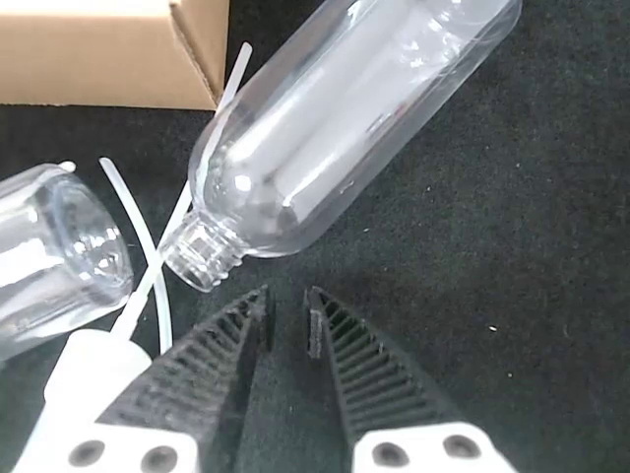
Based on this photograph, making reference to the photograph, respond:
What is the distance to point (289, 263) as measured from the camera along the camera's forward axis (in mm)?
139

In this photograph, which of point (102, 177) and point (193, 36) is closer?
point (193, 36)

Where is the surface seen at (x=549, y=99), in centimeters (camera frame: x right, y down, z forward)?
(7.5, -4.1, 14.0)

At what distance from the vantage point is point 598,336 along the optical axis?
0.134 metres

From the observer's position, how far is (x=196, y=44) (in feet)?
0.368

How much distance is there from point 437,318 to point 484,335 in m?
0.015

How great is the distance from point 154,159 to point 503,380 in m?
0.128

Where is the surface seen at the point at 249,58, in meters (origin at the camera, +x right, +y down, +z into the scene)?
(-0.019, -0.056, 0.145)

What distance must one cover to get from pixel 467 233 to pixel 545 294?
0.097ft

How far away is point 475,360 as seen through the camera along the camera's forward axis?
13.5cm

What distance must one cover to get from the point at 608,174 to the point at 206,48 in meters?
0.125

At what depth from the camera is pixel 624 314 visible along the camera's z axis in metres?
0.134

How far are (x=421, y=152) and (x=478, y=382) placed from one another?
7.2 cm

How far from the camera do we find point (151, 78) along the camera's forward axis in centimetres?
12.4

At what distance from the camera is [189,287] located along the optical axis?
14.0 centimetres

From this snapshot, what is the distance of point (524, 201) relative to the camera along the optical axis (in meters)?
0.138

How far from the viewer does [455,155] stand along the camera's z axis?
5.49 inches

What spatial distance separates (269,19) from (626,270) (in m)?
0.136

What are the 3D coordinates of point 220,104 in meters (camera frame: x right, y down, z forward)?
(-0.028, -0.040, 0.142)

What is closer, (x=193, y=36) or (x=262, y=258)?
(x=193, y=36)

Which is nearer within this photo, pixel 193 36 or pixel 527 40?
pixel 193 36
